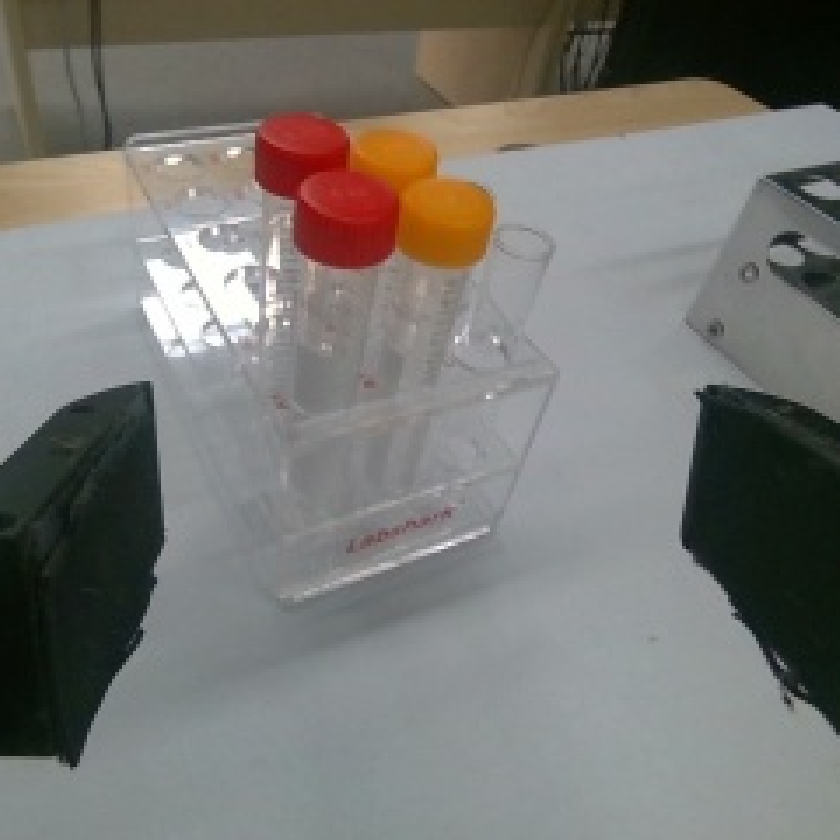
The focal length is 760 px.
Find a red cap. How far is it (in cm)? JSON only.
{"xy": [302, 145], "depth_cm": 16.2}
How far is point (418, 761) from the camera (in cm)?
19.9
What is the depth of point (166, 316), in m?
0.31
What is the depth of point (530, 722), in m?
0.21
